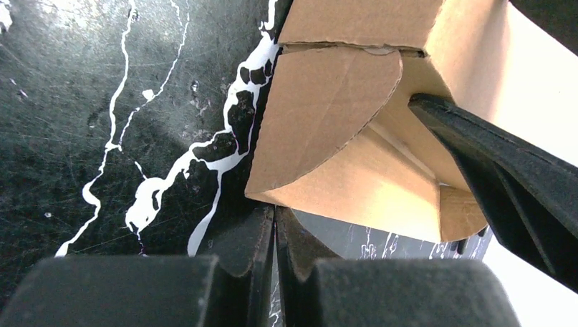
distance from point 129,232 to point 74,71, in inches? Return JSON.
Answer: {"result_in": 2.2}
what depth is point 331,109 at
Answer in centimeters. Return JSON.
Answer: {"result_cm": 10.0}
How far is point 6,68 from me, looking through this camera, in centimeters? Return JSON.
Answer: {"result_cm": 7.2}
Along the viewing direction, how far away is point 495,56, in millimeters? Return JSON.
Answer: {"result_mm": 129}
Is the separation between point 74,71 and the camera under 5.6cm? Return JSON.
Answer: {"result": false}
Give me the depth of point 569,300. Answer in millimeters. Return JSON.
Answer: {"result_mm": 606}
